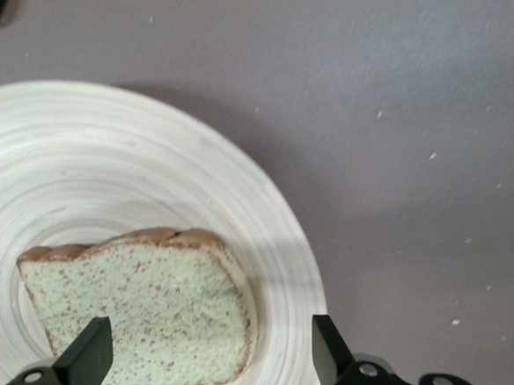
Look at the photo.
From the plate at (x=61, y=162), the jaws are off to the right as seen in the photo.
Since the plate at (x=61, y=162) won't move, the bread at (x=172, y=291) must go to the left in the image to meet it.
For the plate at (x=61, y=162) versus the bread in the camera frame, the vertical direction is up.
